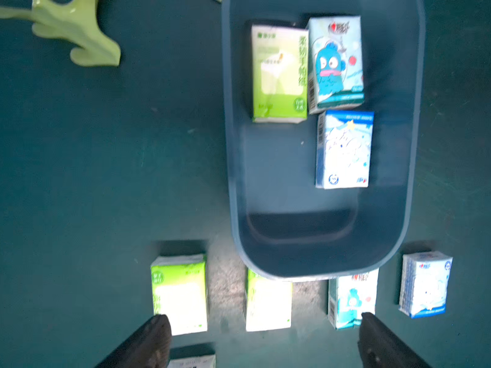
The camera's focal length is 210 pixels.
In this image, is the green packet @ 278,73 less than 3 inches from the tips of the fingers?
Nope
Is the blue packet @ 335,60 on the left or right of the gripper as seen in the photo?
Right
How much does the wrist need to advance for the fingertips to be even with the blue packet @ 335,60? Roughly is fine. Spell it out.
Six inches
